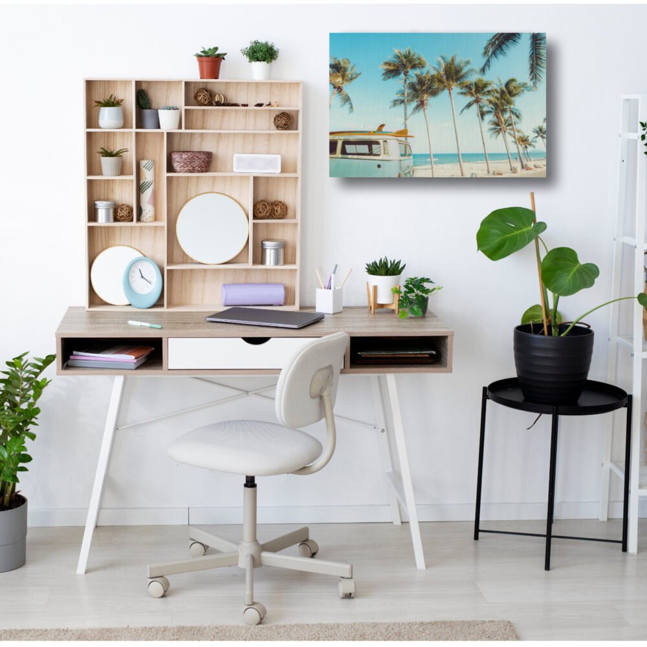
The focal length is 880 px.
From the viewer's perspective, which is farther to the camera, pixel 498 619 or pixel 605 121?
pixel 605 121

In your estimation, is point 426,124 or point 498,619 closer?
point 498,619

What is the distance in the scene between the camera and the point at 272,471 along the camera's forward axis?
8.36 ft

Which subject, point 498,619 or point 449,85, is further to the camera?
point 449,85

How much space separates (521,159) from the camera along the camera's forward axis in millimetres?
3160

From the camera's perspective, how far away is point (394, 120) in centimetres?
312

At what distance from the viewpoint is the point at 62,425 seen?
3.24 m

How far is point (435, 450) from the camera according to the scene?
132 inches

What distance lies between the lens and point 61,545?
122 inches

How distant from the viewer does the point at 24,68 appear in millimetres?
3023

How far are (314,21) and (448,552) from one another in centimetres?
193

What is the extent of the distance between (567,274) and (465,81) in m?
0.81

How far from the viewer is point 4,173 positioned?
307cm

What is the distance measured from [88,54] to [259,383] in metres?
1.31

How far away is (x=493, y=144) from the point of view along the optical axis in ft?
10.3

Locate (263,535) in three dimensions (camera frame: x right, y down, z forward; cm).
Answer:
(-22, 78, 322)

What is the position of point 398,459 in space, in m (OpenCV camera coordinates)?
(0.28, 0.52, 3.34)

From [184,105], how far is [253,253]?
0.57 meters

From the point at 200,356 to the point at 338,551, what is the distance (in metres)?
0.89

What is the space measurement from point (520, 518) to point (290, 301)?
124cm

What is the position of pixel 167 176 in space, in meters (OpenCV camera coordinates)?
(-0.55, -0.51, 3.08)
